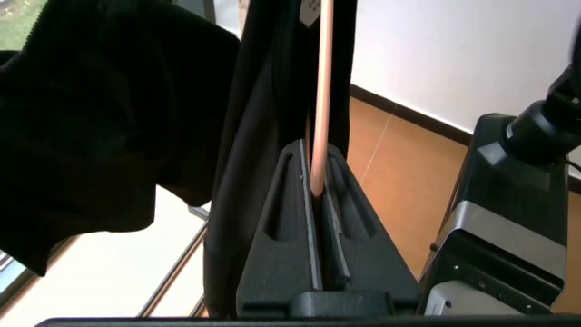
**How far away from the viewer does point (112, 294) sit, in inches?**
43.6 in

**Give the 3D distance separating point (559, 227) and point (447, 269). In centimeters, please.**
17.1 cm

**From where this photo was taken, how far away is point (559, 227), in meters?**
0.410 m

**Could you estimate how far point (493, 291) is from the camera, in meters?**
0.388 m

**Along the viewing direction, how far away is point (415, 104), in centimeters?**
151.4 cm

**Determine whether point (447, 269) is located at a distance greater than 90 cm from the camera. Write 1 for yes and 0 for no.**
0

